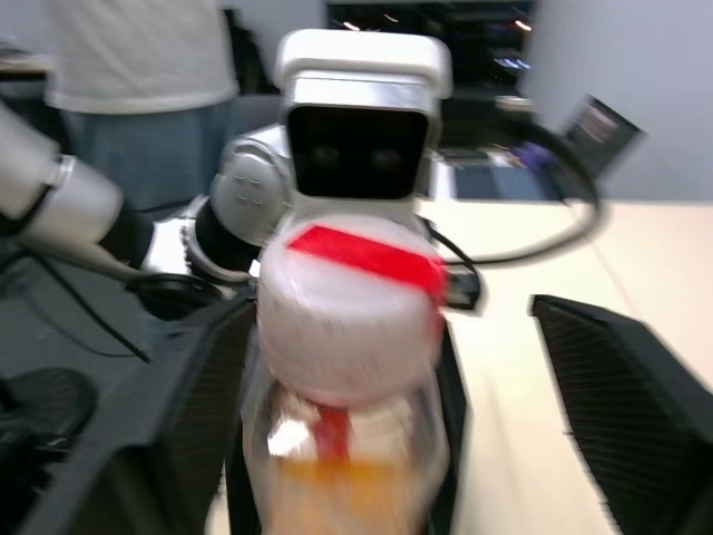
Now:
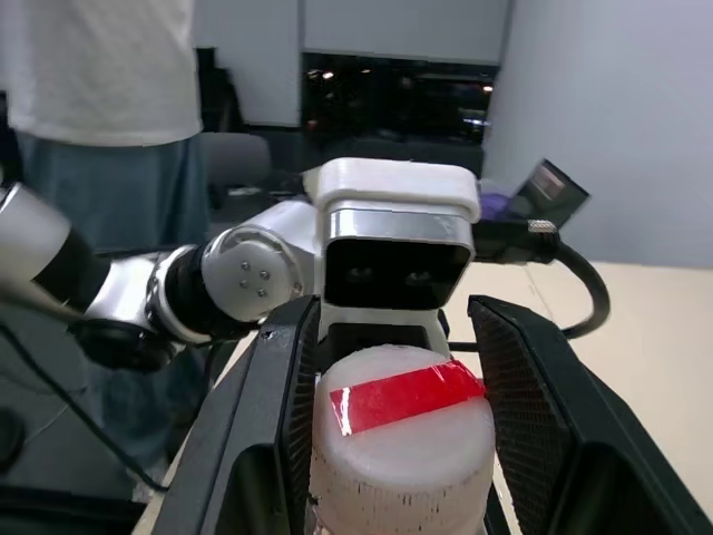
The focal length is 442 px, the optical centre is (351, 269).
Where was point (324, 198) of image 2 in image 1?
moved
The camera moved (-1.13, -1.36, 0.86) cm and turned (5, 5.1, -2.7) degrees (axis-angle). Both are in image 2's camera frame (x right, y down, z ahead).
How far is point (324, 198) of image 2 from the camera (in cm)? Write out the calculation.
Same point in image 1: it moved, so can't triangulate
Depth by eye ≈ 12.1 cm
